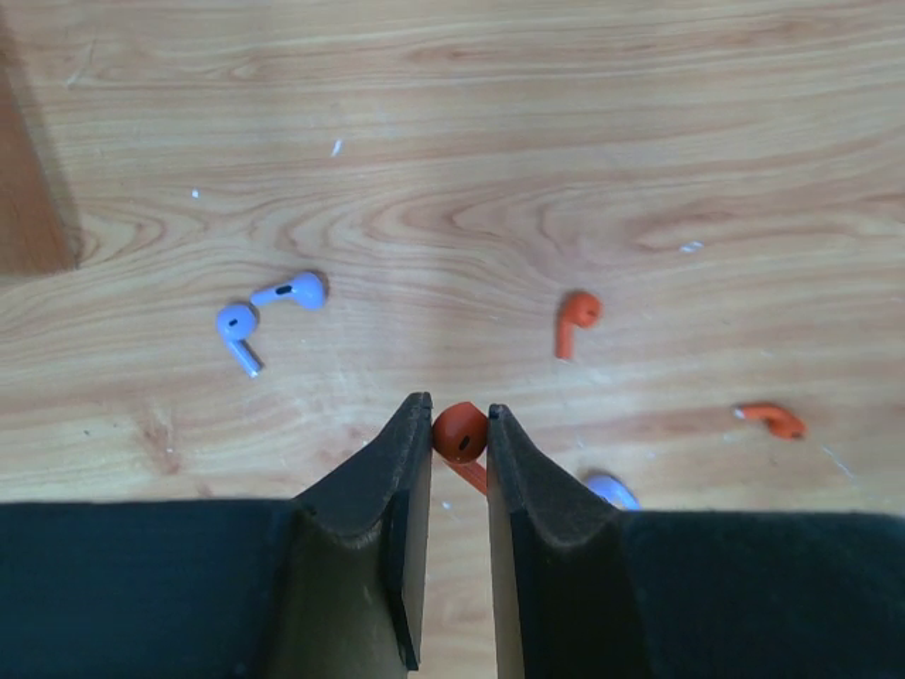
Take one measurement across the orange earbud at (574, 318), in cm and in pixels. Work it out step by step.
Actual size ~ 2.8 cm
Endpoints: (556, 345), (591, 296)
Apparent size = sqrt((591 - 556)**2 + (345 - 296)**2) = 60 px
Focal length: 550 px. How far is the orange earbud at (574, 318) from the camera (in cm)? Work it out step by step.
Distance = focal length * actual size / apparent size = 550 * 2.8 / 60 = 25.7 cm
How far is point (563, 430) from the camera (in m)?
0.269
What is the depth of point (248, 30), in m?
0.225
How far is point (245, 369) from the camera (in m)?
0.250
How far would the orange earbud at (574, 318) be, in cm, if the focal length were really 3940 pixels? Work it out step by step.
Distance = focal length * actual size / apparent size = 3940 * 2.8 / 60 = 183.9 cm
